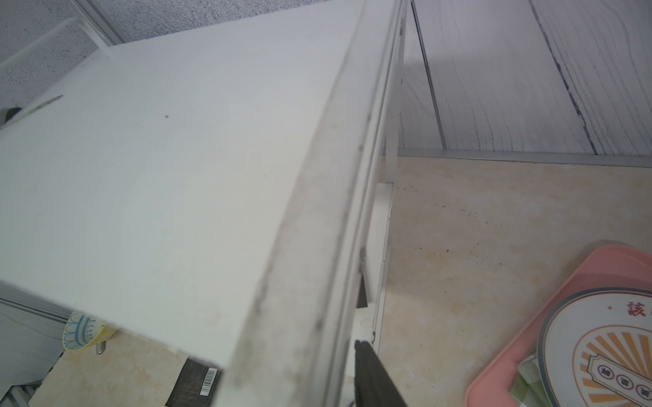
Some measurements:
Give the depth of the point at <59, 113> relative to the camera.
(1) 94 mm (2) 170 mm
(2) 170 mm
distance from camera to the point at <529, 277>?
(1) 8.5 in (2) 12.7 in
(2) 12.7 in
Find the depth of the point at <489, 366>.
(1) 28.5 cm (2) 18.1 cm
(1) 28.5 cm
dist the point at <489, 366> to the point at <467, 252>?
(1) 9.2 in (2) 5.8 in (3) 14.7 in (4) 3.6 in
(2) 5.8 in
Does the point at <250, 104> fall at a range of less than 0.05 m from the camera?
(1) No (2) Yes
(1) No
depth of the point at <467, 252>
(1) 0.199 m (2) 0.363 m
(2) 0.363 m
